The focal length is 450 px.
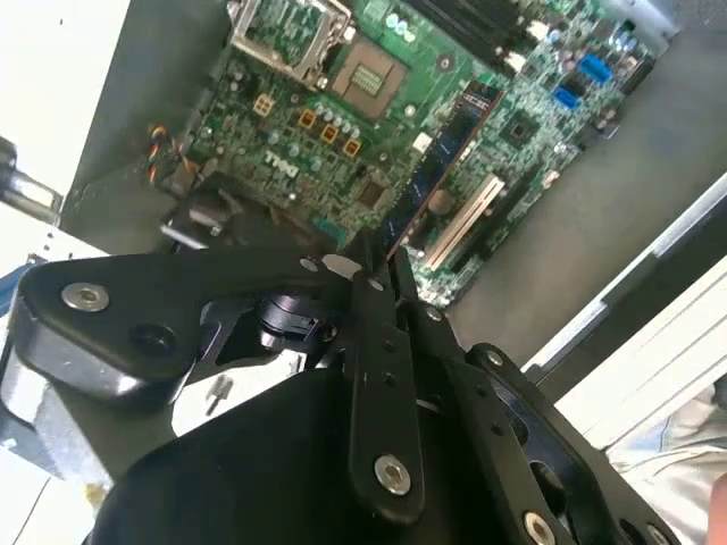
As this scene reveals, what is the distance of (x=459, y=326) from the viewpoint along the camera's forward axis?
0.367 meters

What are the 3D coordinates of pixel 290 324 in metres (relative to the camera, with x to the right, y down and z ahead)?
(-0.018, 0.013, 0.109)

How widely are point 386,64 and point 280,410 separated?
28.1 centimetres

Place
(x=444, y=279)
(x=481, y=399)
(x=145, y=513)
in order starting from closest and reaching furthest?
1. (x=145, y=513)
2. (x=481, y=399)
3. (x=444, y=279)

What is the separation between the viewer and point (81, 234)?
0.663 ft

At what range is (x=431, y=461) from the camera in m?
0.076

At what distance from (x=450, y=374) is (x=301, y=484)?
0.040 meters

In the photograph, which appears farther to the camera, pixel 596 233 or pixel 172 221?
pixel 596 233

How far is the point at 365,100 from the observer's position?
313mm

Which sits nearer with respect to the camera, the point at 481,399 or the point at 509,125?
the point at 481,399

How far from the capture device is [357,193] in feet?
1.134

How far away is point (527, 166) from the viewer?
0.334m

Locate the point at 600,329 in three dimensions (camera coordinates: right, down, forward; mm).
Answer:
(117, 28, 219)

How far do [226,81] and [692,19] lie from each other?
30.3 cm

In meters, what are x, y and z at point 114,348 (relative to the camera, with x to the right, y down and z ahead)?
(-0.036, 0.011, 0.065)

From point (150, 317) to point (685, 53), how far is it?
0.347 m

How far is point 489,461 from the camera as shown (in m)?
0.071

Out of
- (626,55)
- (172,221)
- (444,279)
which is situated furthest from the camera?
(444,279)

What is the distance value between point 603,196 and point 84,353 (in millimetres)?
302

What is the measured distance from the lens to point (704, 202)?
0.629 feet

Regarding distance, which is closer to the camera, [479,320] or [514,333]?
[514,333]

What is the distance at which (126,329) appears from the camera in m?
0.069

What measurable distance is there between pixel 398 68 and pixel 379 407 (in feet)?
0.918
